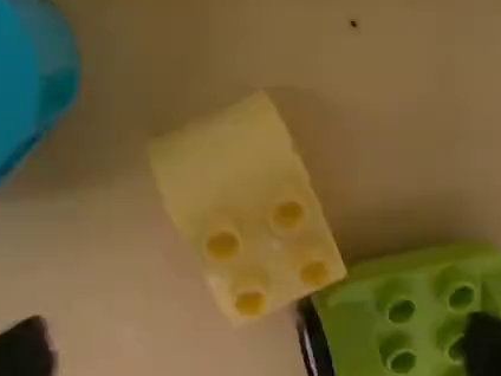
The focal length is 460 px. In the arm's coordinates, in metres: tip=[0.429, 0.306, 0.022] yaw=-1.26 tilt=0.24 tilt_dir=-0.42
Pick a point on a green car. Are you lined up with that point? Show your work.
Green car: at (382, 330)
Going straight down, the gripper lands at: (246, 293)
Error right in the image: about 0.036 m
Error up in the image: about -0.015 m
Image right, in the arm's axes = (cos(yaw), sin(yaw)) = (cos(-1.26), sin(-1.26)) = (0.306, -0.952)
Image up, in the arm's axes = (-sin(yaw), cos(yaw)) = (0.952, 0.306)
Move = error right * image right + error up * image up = 0.036 * (0.306, -0.952) + (-0.015) * (0.952, 0.306) = (-0.003, -0.039) m
New position = tip + move = (0.429, 0.306) + (-0.003, -0.039) = (0.426, 0.267) m
Length of the move = sqrt((-0.003)^2 + (-0.039)^2) = 0.039 m
Lined up (within 0.02 m)? 0.039 >= 0.02, so no
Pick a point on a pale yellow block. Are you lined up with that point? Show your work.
Pale yellow block: at (232, 179)
Going straight down, the gripper lands at: (246, 293)
Error right in the image: about -0.003 m
Error up in the image: about 0.028 m
Image right, in the arm's axes = (cos(yaw), sin(yaw)) = (cos(-1.26), sin(-1.26)) = (0.306, -0.952)
Image up, in the arm's axes = (-sin(yaw), cos(yaw)) = (0.952, 0.306)
Move = error right * image right + error up * image up = -0.003 * (0.306, -0.952) + 0.028 * (0.952, 0.306) = (0.026, 0.011) m
New position = tip + move = (0.429, 0.306) + (0.026, 0.011) = (0.455, 0.317) m
Length of the move = sqrt(0.026^2 + 0.011^2) = 0.028 m
Lined up (within 0.02 m)? 0.028 >= 0.02, so no
